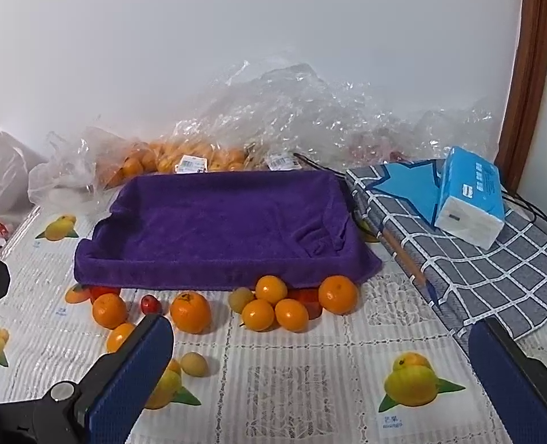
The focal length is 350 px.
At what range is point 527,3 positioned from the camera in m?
0.45

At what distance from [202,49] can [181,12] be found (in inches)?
3.35

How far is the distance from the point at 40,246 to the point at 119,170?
19.9 centimetres

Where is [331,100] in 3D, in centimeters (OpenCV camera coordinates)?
(10.3, -22.1, 60.9)

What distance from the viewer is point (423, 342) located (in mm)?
326

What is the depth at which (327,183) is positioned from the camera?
20.77 inches

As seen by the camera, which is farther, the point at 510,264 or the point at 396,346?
the point at 510,264

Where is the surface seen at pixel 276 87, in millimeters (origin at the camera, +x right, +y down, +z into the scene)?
(2, -246, 611)

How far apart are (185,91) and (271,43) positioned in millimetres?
188

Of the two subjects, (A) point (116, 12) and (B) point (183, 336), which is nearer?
(B) point (183, 336)

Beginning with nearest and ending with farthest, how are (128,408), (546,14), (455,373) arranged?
(128,408) → (455,373) → (546,14)

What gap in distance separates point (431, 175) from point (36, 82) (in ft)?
2.75

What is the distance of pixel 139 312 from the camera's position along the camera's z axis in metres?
0.38

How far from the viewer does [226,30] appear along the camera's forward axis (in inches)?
22.43

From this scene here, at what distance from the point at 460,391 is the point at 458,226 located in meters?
0.22

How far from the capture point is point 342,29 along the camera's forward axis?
21.94 inches

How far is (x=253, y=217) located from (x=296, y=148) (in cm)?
16.4

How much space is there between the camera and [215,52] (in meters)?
0.59

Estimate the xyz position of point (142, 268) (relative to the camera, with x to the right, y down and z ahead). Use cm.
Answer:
(-15.4, 5.4, 39.1)

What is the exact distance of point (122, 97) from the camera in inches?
25.30

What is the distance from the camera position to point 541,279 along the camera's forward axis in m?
0.34

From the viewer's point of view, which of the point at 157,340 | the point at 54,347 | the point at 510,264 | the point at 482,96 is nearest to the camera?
the point at 157,340
